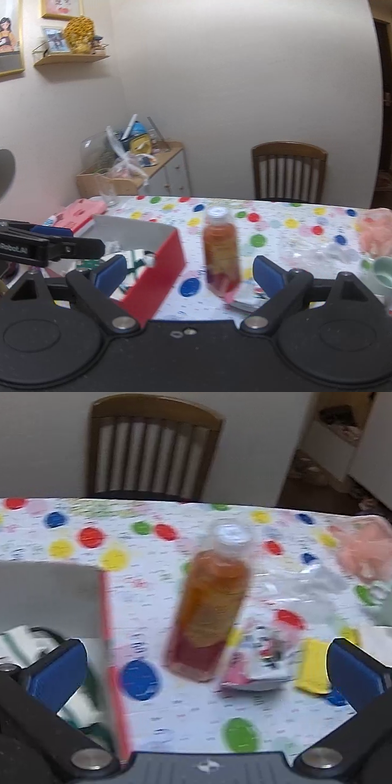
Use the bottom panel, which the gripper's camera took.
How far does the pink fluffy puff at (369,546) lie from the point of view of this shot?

Close to 63.3 cm.

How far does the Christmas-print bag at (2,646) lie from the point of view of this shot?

Close to 32.4 cm.

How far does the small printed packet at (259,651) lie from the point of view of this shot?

Close to 43.3 cm.

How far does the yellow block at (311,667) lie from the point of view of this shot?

Close to 45.4 cm.

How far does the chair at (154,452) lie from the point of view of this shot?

Close to 132.6 cm.

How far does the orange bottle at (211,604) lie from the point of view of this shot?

Close to 35.6 cm.

